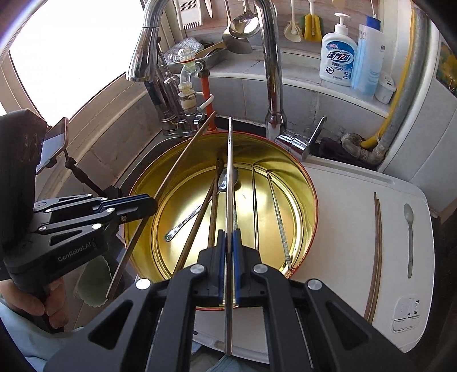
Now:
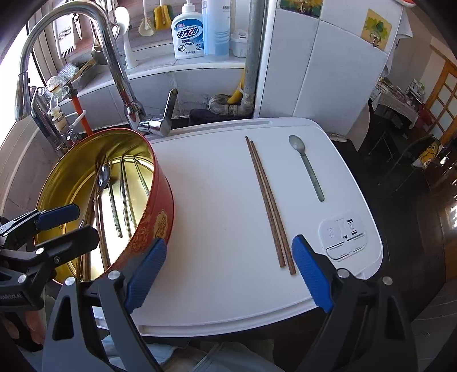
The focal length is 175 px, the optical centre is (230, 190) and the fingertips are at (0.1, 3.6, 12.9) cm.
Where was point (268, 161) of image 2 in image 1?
[386, 225]
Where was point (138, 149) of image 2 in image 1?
[272, 164]
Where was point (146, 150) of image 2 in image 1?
[283, 171]
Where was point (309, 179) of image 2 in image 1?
[407, 254]
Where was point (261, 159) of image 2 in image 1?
[382, 221]
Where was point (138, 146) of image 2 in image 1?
[272, 161]
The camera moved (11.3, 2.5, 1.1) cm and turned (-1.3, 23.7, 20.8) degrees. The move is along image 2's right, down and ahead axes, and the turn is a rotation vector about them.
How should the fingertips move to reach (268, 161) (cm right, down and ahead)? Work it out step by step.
In image 1: (386, 225)
Lens distortion: too large to triangulate
Estimated depth ≈ 31.4 cm
Right of the camera ≈ 7.0 cm
Down from the camera ≈ -5.2 cm
Offset = (right, down, depth) - fingertips = (7.0, -5.2, 31.4) - (0.1, 3.6, 12.9) = (6.9, -8.8, 18.5) cm
Between the fingers? no
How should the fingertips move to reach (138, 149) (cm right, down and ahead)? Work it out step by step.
In image 1: (272, 164)
Lens distortion: too large to triangulate
Estimated depth ≈ 29.2 cm
Right of the camera ≈ -17.5 cm
Down from the camera ≈ -7.7 cm
Offset = (right, down, depth) - fingertips = (-17.5, -7.7, 29.2) - (0.1, 3.6, 12.9) = (-17.6, -11.3, 16.3) cm
Between the fingers? no
